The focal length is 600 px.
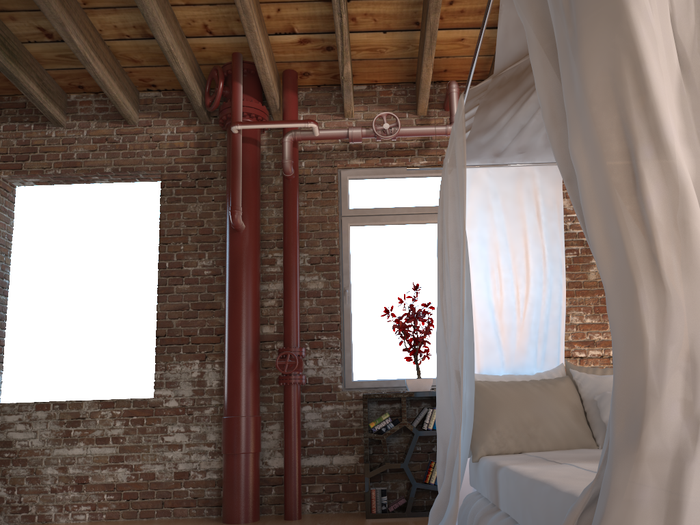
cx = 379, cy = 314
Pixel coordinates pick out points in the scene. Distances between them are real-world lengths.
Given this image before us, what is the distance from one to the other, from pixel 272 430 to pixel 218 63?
9.25ft

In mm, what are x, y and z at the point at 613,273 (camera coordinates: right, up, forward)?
(463, 81, 1196)

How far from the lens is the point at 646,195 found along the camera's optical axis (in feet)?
3.63

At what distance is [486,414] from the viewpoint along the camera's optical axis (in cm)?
295

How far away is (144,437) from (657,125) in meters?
4.26

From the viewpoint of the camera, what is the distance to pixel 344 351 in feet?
15.6

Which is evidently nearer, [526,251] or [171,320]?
[526,251]

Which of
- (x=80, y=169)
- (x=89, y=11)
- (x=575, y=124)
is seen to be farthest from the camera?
(x=80, y=169)

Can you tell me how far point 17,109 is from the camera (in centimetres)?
492

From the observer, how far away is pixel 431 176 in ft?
16.1

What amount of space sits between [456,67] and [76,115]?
310cm

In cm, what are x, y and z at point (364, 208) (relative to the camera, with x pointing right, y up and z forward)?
(-13, 86, 488)

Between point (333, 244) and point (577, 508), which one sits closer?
point (577, 508)

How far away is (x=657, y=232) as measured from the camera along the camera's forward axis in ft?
3.60

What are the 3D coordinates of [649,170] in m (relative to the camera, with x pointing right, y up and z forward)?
(0.49, 0.26, 1.10)

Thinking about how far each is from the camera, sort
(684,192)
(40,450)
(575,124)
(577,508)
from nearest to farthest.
(684,192) → (577,508) → (575,124) → (40,450)

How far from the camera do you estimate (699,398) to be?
1024 mm

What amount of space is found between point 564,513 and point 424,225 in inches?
140

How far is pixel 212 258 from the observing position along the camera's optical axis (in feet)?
15.5

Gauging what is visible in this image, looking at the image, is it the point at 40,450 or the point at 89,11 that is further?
the point at 40,450

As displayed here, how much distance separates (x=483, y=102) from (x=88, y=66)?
9.43ft

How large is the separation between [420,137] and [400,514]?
114 inches

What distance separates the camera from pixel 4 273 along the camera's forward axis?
4865 mm
